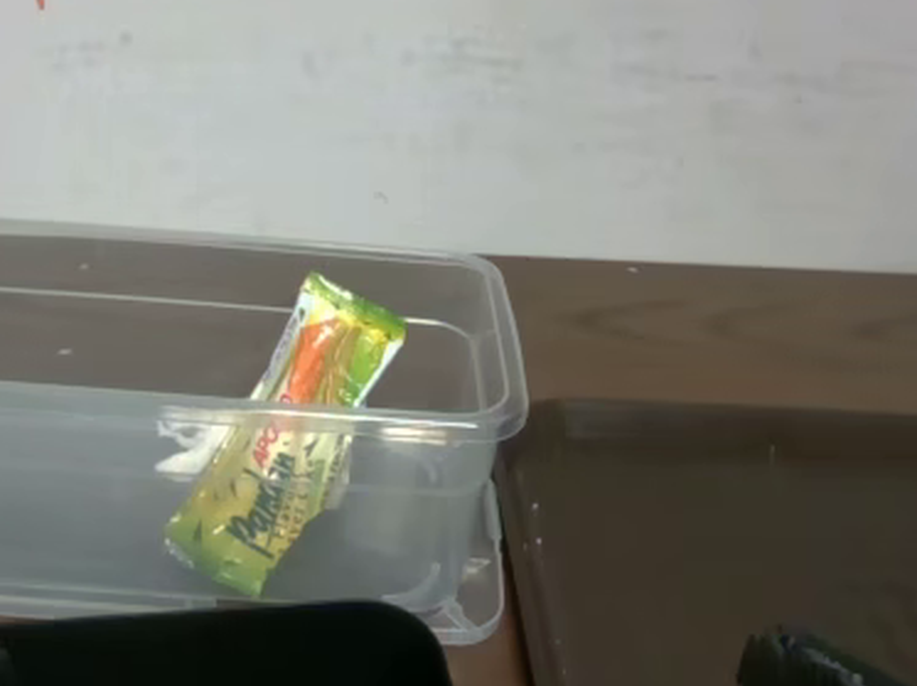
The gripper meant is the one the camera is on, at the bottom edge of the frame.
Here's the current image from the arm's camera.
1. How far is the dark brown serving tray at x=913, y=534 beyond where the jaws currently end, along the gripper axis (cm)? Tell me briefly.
Looks like 22.9 cm.
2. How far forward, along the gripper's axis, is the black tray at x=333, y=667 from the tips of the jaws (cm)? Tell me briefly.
The black tray at x=333, y=667: 13.1 cm.
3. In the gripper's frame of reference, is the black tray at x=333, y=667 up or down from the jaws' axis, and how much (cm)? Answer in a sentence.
It's 13.2 cm down in the gripper's frame.
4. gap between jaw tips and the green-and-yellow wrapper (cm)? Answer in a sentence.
I estimate 18.6 cm.
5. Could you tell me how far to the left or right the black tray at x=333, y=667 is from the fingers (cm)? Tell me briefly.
Close to 1.4 cm to the left.
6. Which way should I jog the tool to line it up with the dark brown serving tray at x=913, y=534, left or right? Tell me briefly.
Confirmed: right.
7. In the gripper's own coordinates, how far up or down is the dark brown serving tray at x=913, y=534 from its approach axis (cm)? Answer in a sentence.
The gripper should go 14.9 cm down.
